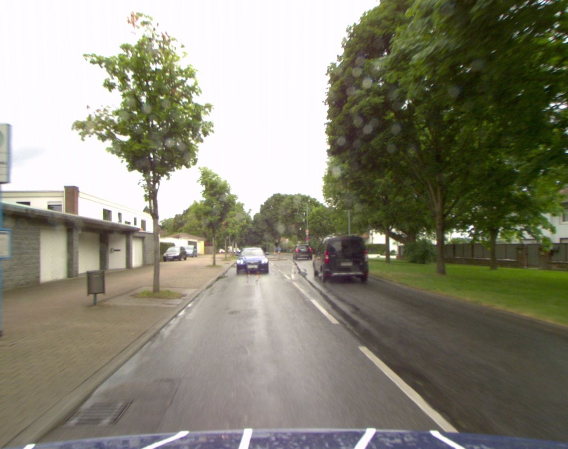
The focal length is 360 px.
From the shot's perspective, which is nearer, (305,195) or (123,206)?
(123,206)

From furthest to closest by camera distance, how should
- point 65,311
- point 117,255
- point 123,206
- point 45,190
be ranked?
point 123,206 → point 45,190 → point 117,255 → point 65,311

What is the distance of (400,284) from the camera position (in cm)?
1264

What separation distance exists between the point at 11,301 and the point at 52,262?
432cm

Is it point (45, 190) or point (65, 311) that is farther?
point (45, 190)

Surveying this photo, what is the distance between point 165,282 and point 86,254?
556cm

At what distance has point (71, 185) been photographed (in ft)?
101

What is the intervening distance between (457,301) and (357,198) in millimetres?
18620

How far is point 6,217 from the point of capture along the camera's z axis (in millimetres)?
10101

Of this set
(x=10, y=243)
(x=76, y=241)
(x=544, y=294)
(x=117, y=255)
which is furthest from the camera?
(x=117, y=255)

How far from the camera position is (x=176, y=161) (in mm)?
11221

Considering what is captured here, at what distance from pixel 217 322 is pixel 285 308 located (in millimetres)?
2170

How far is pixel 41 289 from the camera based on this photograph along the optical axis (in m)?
11.2

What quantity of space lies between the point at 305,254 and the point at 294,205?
31.0 m

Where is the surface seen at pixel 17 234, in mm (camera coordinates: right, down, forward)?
(-8382, 301, 10558)

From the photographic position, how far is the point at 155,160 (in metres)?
10.6

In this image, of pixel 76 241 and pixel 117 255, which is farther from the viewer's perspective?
pixel 117 255

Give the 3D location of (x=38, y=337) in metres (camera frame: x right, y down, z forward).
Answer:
(-4.29, 1.96, 5.80)

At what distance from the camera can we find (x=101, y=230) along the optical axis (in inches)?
748

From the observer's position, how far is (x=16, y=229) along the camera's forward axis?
10.6 metres

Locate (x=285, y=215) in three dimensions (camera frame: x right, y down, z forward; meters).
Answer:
(-0.18, -1.50, 67.98)

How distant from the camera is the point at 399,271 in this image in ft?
61.0

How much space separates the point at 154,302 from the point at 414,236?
30.0 metres
